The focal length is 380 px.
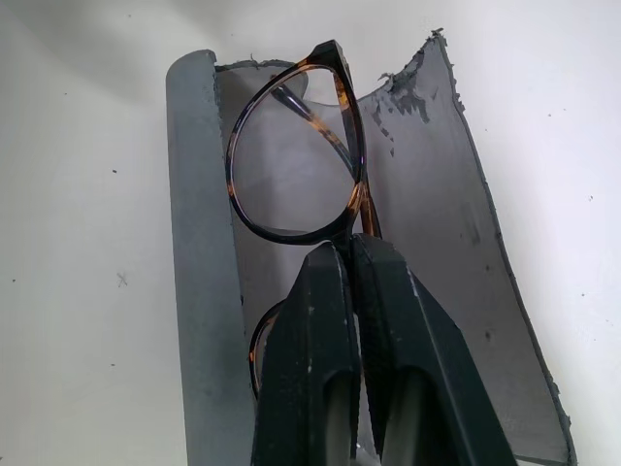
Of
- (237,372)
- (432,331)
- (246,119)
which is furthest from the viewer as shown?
(246,119)

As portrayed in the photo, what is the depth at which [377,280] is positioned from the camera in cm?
7.2

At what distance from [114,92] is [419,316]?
0.508 feet

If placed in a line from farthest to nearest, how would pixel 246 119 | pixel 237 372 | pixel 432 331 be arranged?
1. pixel 246 119
2. pixel 237 372
3. pixel 432 331

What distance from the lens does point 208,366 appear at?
103 millimetres

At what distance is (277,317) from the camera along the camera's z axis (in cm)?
6.9

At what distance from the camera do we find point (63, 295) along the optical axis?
0.429 ft

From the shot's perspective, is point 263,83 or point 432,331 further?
point 263,83

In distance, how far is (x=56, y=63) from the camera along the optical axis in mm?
158

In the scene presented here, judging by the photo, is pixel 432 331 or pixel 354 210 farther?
pixel 354 210

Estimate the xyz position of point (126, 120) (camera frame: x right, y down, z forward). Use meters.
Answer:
(-0.073, -0.046, 0.155)

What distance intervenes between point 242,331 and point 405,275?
0.052 m

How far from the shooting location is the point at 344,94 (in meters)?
0.114

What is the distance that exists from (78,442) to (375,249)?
112 millimetres

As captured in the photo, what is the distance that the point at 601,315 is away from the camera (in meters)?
0.167

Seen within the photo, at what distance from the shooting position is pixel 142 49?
168mm

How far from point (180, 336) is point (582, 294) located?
6.71 inches

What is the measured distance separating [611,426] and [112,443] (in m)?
0.184

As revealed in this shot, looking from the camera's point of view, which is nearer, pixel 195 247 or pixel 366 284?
pixel 366 284

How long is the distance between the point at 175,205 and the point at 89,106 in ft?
0.241

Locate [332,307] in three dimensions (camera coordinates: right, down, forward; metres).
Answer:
(0.005, 0.013, 0.067)

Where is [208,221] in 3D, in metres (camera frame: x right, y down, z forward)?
(-0.029, -0.003, 0.114)

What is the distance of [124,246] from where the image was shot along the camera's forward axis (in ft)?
0.458
